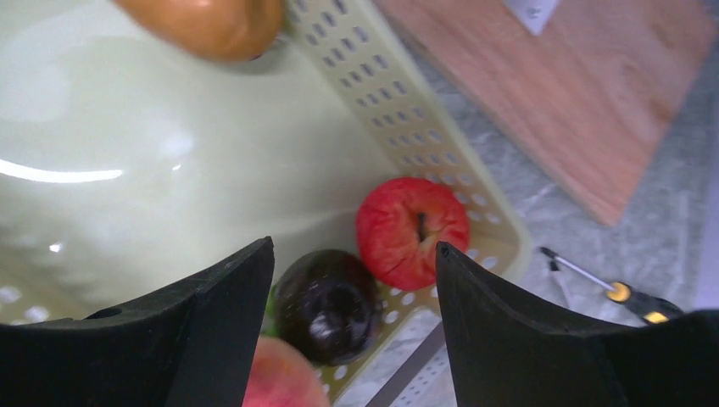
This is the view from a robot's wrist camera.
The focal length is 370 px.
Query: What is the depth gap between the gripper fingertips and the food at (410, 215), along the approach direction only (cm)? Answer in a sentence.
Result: For the fingertips to be even with the food at (410, 215), the arm must advance 3.7 centimetres.
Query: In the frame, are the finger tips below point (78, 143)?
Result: Yes.
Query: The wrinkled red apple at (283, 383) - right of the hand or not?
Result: no
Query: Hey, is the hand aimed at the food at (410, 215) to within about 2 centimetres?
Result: no
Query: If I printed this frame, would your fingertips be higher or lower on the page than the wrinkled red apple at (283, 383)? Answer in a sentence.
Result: The fingertips are higher in the frame.
